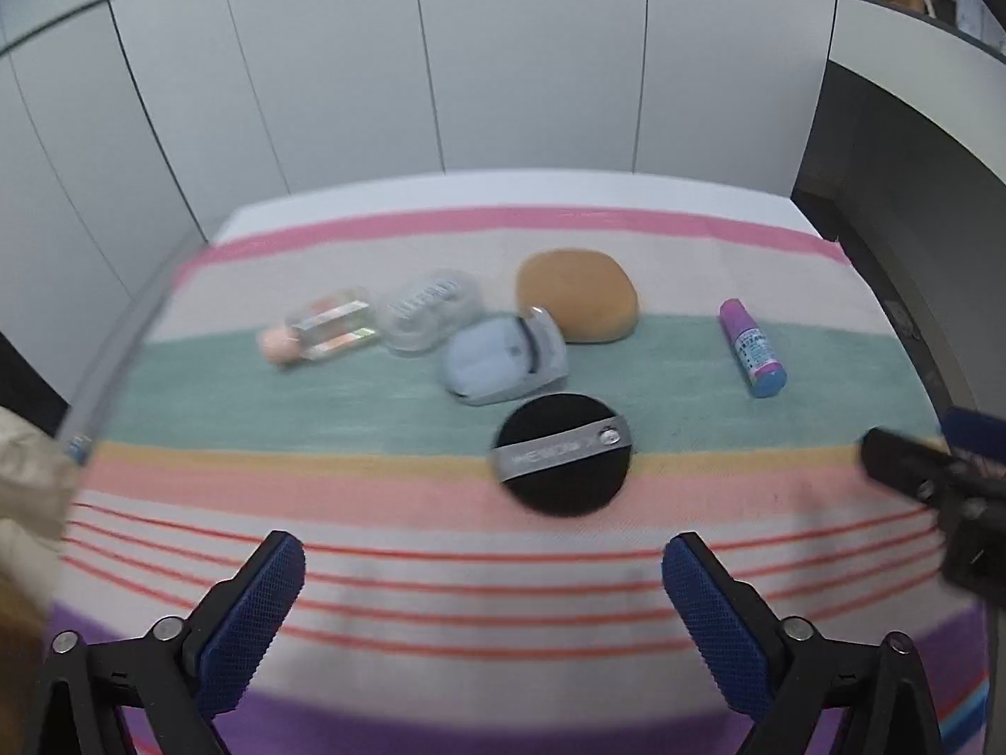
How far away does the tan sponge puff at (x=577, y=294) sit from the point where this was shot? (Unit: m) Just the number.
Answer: 0.210
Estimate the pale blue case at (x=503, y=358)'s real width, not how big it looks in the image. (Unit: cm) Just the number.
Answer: 5.8
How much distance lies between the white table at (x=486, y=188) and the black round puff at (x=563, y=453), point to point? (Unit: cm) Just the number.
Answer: 24.0
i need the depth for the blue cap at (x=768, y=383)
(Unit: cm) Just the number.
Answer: 18.0
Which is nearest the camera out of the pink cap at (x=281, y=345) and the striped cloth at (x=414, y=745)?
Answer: striped cloth
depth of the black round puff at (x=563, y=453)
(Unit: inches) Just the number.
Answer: 6.5
